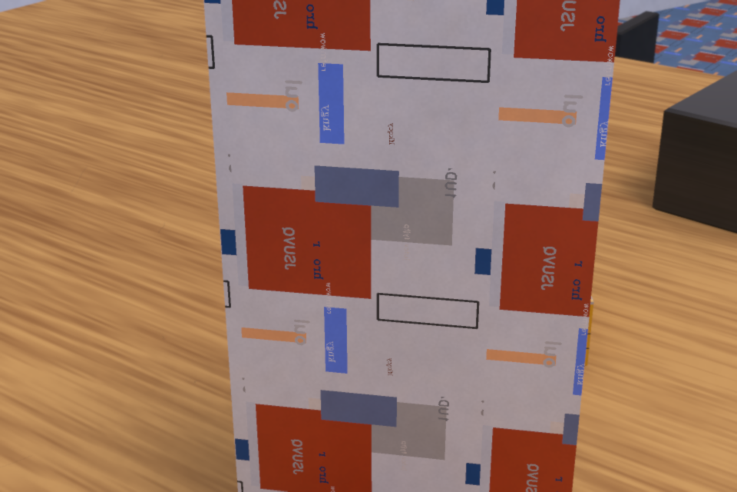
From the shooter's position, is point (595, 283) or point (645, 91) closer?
point (595, 283)

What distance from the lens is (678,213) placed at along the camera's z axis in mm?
523

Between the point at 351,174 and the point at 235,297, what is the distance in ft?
0.144

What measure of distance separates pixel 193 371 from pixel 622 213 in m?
0.231

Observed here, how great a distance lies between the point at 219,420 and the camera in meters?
0.379

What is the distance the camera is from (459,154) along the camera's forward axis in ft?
0.776

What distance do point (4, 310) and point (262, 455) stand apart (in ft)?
0.674

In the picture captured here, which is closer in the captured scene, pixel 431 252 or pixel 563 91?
pixel 563 91

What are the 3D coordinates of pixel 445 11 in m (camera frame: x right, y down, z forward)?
(0.016, -0.047, 0.224)

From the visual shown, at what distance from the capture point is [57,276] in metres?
0.473

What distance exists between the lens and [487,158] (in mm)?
236

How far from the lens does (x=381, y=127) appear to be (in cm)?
23.7

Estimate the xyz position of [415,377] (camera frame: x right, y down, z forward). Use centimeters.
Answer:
(1.1, 3.1, 26.3)

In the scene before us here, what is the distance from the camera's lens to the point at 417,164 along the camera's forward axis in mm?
239

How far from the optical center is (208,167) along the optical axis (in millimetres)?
581

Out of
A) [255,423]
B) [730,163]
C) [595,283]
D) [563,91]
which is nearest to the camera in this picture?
[563,91]

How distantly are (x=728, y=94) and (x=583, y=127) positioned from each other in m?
0.325

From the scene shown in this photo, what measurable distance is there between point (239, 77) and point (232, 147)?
0.054 ft

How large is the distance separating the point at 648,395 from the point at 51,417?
8.18 inches

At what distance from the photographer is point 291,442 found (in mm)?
278

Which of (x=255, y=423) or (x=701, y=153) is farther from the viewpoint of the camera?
(x=701, y=153)

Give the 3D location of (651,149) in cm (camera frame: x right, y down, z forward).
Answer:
(15.4, -5.2, 60.3)

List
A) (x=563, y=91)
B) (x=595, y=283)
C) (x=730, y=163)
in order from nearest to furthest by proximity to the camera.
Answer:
(x=563, y=91) → (x=595, y=283) → (x=730, y=163)
